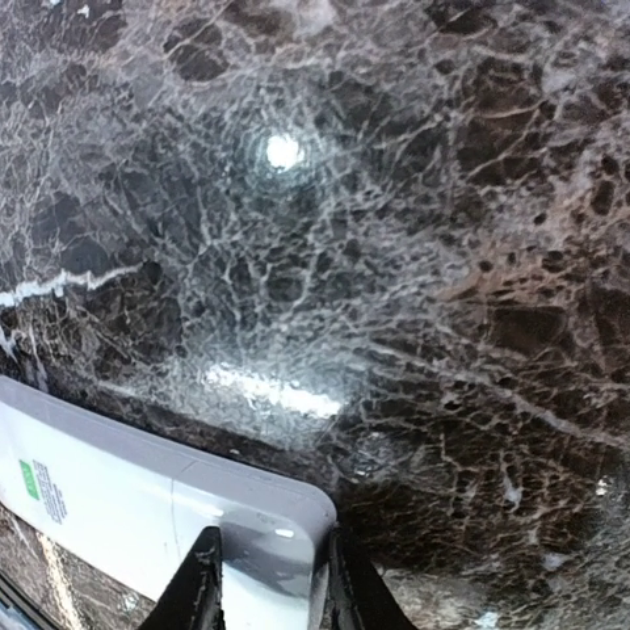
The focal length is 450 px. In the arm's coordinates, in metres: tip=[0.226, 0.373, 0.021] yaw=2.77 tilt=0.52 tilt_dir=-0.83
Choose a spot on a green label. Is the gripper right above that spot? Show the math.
Green label: pixel (25, 466)
Where the gripper would land: (275, 544)
Offset right in the image ≈ -0.089 m
Offset up in the image ≈ -0.006 m (measured in the arm's xy plane; from this camera angle, the point appears above the landing spot)
Image right, in the arm's axes = (cos(yaw), sin(yaw)) = (cos(2.77), sin(2.77)) = (-0.932, 0.363)
Image up, in the arm's axes = (-sin(yaw), cos(yaw)) = (-0.363, -0.932)
Move = offset right × image right + offset up × image up = -0.089 × (-0.932, 0.363) + (-0.006) × (-0.363, -0.932) = (0.085, -0.027) m
Target = tip + move = (0.226, 0.373) + (0.085, -0.027) = (0.311, 0.346) m
Length of the move = √(0.085² + (-0.027)²) = 0.089 m
Lined up (within 0.02 m)? 0.089 ≥ 0.02, so no
